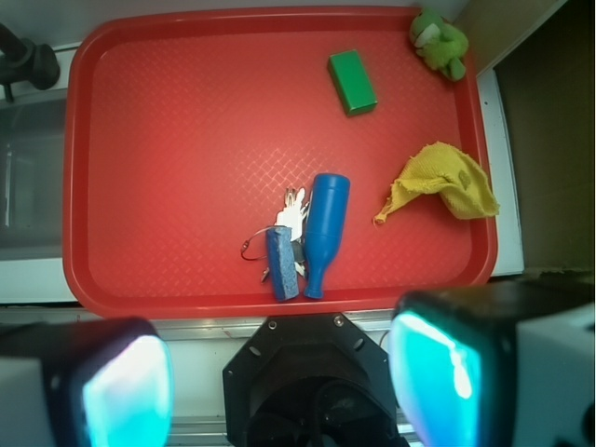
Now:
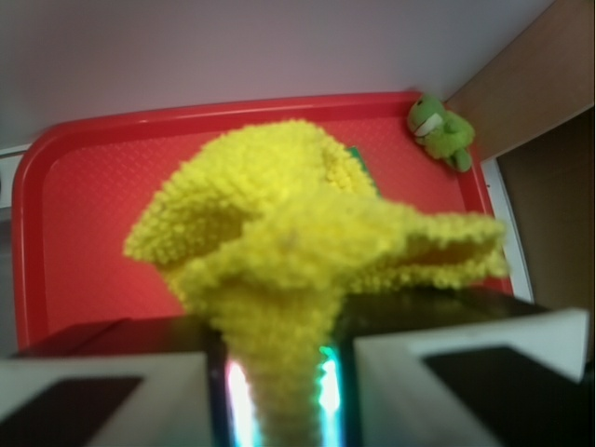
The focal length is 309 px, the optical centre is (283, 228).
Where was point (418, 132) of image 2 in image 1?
[417, 43]
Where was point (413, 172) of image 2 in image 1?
[411, 81]
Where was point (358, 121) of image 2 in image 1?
[363, 32]
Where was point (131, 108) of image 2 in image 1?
[167, 9]
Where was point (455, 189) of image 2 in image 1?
[450, 99]
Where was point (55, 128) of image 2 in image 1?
[106, 25]
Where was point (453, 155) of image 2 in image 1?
[448, 64]
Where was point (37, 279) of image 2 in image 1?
[84, 142]
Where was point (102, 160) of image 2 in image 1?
[141, 53]
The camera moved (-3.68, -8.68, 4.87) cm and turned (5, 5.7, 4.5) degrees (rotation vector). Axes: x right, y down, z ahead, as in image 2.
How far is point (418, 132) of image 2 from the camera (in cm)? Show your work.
Same point in image 1: (417, 43)
Lens distortion: too large to triangulate
Estimated depth ≈ 30.3 cm
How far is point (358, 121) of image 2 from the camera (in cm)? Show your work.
Same point in image 1: (363, 32)
Lens distortion: too large to triangulate
Estimated depth ≈ 31.0 cm
